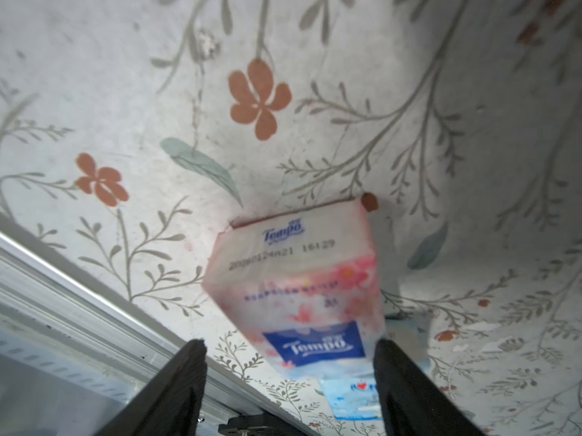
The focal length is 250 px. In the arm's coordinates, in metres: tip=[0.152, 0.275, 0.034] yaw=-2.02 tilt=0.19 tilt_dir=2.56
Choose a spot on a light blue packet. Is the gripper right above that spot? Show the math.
Light blue packet: pixel (355, 400)
Spot straight below the gripper: (295, 353)
Offset right in the image: about 0.032 m
Offset up in the image: about -0.053 m
Image right, in the arm's axes = (cos(yaw), sin(yaw)) = (cos(-2.02), sin(-2.02)) = (-0.434, -0.901)
Image up, in the arm's axes = (-sin(yaw), cos(yaw)) = (0.901, -0.434)
Move = offset right * image right + offset up * image up = 0.032 * (-0.434, -0.901) + (-0.053) * (0.901, -0.434) = (-0.062, -0.006) m
Goal = tip + move = (0.152, 0.275) + (-0.062, -0.006) = (0.090, 0.269) m
Length of the move = sqrt((-0.062)^2 + (-0.006)^2) = 0.062 m
Lined up (within 0.02 m)? 0.062 >= 0.02, so no
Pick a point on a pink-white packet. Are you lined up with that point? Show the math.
Pink-white packet: pixel (294, 286)
Spot straight below the gripper: (295, 353)
Offset right in the image: about 0.000 m
Offset up in the image: about 0.041 m
Image right, in the arm's axes = (cos(yaw), sin(yaw)) = (cos(-2.02), sin(-2.02)) = (-0.434, -0.901)
Image up, in the arm's axes = (-sin(yaw), cos(yaw)) = (0.901, -0.434)
Move = offset right * image right + offset up * image up = 0.000 * (-0.434, -0.901) + 0.041 * (0.901, -0.434) = (0.037, -0.018) m
Goal = tip + move = (0.152, 0.275) + (0.037, -0.018) = (0.189, 0.257) m
Length of the move = sqrt(0.037^2 + (-0.018)^2) = 0.041 m
Lined up (within 0.02 m)? 0.041 >= 0.02, so no
